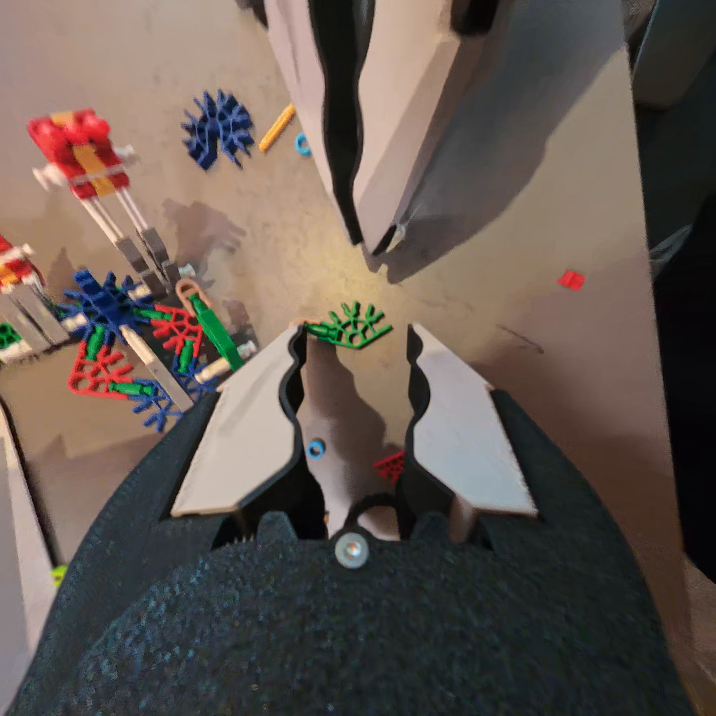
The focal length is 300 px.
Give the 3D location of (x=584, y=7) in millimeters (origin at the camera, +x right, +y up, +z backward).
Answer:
(97, 150, -129)

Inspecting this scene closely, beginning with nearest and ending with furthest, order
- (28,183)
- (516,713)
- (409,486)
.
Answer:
(516,713), (409,486), (28,183)

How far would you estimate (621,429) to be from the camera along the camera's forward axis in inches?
5.58

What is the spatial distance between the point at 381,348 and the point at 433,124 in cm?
9.7

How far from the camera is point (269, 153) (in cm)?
15.6

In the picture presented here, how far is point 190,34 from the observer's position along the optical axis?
0.512ft

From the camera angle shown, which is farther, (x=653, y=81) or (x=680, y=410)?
(x=653, y=81)

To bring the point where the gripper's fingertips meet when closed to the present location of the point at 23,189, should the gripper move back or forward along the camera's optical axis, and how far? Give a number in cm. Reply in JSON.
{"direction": "forward", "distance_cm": 2.9}

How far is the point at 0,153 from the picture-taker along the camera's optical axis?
0.18m

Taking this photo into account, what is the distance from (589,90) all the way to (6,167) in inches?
12.44

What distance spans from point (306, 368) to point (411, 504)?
0.10 meters

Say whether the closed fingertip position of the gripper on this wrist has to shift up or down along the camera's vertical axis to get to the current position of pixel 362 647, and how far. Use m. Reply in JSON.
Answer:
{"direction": "down", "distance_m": 0.055}

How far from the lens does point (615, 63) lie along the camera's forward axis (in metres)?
0.13

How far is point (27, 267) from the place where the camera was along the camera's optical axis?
154 mm

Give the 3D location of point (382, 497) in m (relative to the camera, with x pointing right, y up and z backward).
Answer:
(0.013, -0.075, -0.161)

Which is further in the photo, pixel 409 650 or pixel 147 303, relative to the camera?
pixel 147 303

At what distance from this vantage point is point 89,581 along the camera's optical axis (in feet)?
0.17

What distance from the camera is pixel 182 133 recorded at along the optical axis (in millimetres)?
162

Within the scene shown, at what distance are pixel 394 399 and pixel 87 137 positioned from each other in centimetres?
15.5

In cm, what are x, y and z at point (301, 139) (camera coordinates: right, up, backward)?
(-2.8, 11.0, -15.0)

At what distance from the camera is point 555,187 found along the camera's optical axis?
0.14m

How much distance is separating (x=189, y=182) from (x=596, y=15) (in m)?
0.20

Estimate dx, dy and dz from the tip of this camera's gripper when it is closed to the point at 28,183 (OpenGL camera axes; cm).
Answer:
(-19.7, 8.9, -2.8)

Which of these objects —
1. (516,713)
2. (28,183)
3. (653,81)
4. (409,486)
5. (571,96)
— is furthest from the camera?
(653,81)

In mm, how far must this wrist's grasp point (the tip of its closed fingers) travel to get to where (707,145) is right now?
757

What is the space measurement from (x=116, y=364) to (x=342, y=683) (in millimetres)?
207

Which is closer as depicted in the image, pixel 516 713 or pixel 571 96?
pixel 516 713
